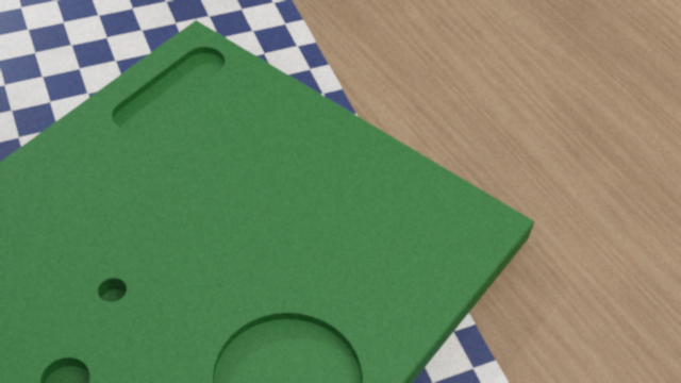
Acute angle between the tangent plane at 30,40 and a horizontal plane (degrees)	0 degrees
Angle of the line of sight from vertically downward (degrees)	39 degrees
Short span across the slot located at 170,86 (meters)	0.015 m
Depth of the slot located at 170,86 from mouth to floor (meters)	0.003 m
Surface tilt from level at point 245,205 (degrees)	0 degrees
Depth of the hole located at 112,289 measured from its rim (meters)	0.006 m
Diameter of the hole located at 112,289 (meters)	0.009 m
